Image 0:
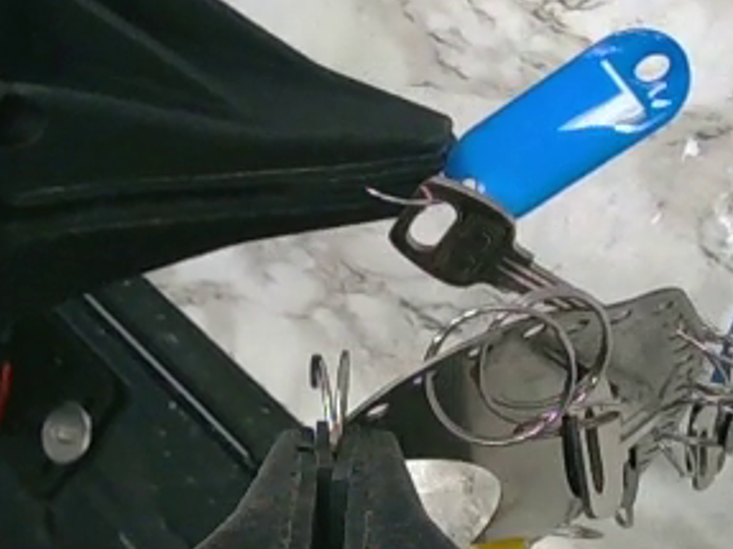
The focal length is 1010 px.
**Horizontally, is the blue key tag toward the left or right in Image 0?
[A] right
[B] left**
[A] right

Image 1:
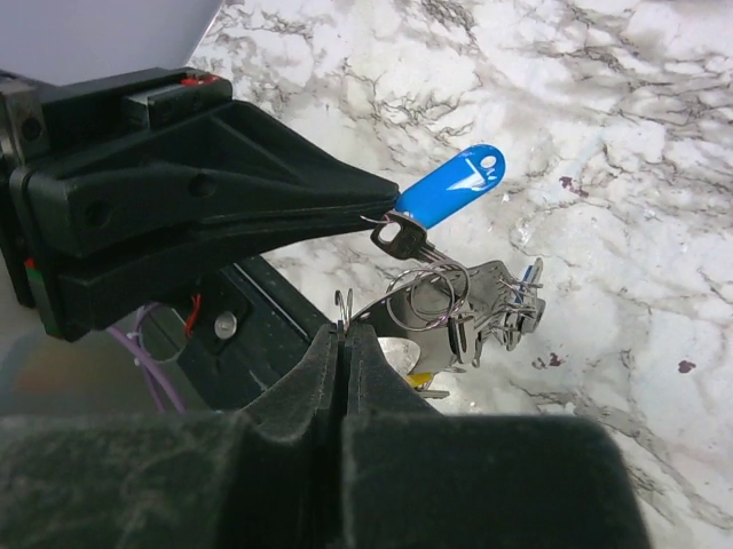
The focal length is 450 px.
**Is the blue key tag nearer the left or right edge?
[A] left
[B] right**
[B] right

